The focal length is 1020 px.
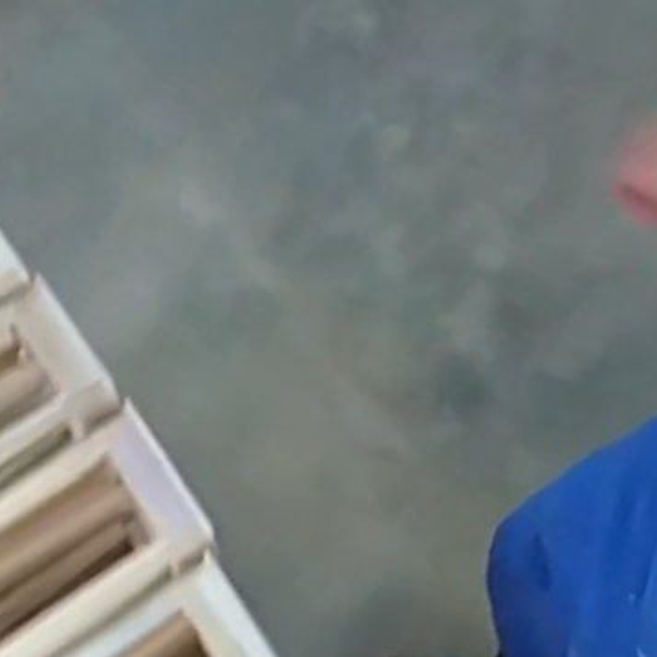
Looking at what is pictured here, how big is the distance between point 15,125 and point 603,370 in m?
1.001

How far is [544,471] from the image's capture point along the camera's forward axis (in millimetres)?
1490

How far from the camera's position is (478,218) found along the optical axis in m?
1.609

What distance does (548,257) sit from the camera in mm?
1594

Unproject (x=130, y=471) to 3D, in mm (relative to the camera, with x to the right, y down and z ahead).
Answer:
(-153, 109, 783)

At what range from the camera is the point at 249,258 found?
155.2 centimetres

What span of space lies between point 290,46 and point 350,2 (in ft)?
0.583

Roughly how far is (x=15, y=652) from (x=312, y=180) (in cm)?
100.0

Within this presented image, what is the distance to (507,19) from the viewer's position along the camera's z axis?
1.776m

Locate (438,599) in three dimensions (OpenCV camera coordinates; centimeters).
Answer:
(14.2, 35.7, 141.7)

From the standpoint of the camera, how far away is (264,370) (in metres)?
1.526

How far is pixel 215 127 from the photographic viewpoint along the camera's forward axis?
1599 millimetres

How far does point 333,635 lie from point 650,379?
0.580 metres

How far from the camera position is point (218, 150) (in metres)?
1.595

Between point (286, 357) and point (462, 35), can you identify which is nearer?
point (286, 357)

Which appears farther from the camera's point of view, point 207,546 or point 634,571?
point 207,546

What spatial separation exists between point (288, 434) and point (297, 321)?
0.564ft

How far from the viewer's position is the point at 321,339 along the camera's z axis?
154.6cm

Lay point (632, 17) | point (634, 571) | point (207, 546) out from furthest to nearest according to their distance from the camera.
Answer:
point (632, 17)
point (207, 546)
point (634, 571)

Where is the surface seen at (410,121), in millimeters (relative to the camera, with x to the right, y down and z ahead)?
(132, -336, 1645)

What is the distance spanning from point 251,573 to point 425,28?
0.970 meters

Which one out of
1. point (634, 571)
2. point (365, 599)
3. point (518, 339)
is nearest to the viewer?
point (634, 571)

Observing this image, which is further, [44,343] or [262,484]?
[262,484]
